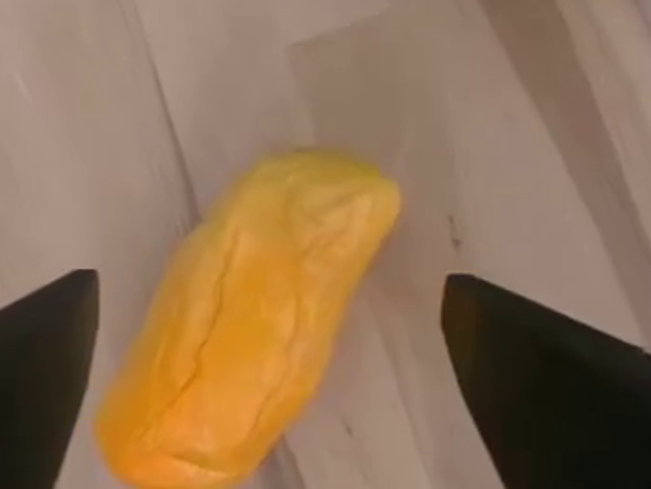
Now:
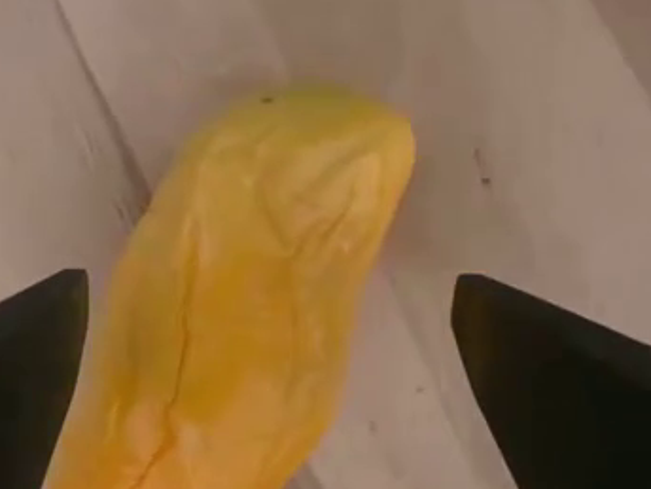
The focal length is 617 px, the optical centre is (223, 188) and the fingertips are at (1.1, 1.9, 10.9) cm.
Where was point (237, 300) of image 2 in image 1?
[259, 280]
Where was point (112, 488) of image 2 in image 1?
[149, 406]
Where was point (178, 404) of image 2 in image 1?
[207, 348]
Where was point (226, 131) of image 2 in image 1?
[266, 165]
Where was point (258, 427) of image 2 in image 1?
[262, 378]
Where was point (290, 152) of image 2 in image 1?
[308, 186]
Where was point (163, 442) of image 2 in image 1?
[193, 374]
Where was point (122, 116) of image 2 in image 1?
[188, 155]
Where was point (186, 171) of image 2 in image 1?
[235, 187]
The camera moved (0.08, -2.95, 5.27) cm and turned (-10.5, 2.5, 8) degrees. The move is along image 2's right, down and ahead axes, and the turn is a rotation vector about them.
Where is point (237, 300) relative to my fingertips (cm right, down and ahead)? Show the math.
Same point in image 1: (259, 280)
Lens distortion: small
Without the rotation = (259, 280) rotated by (10.5, -2.5, -8) degrees = (236, 163)
Disparity in y = 163 - 300 = -137 px
Pixels from centre = 163 - 188 = -25 px
Depth = (focal length · move down - pixels from centre · move ahead) / disparity = (617 · (-2.95) - (-25) · 5.27) / (-137) = (-1820.15 - (-131.75)) / (-137) = -1688.4 / (-137) = 12.3 cm
Right of the camera = (x - centre x) · depth / focal length = (237 - 223) · 12.3 / 617 = 0.3 cm
Down from the camera = (y - centre y) · depth / focal length = (300 - 188) · 12.3 / 617 = 2.2 cm
From the fingertips = (right, down, depth) - fingertips = (0.3, 2.2, 12.3) - (1.1, 1.9, 10.9) = (-0.8, 0.3, 1.4) cm
Between the fingers? maybe
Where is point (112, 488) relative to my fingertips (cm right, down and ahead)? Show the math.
Same point in image 1: (149, 406)
Lens distortion: small
Without the rotation = (149, 406) rotated by (10.5, -2.5, -8) degrees = (148, 296)
Disparity in y = 296 - 488 = -192 px
Pixels from centre = 296 - 188 = 108 px
Depth = (focal length · move down - pixels from centre · move ahead) / disparity = (617 · (-2.95) - 108 · 5.27) / (-192) = (-1820.15 - 569.16) / (-192) = -2389.31 / (-192) = 12.4 cm
Right of the camera = (x - centre x) · depth / focal length = (112 - 223) · 12.4 / 617 = -2.2 cm
Down from the camera = (y - centre y) · depth / focal length = (488 - 188) · 12.4 / 617 = 6.0 cm
From the fingertips = (right, down, depth) - fingertips = (-2.2, 6.0, 12.4) - (1.1, 1.9, 10.9) = (-3.3, 4.1, 1.5) cm
Between the fingers? no
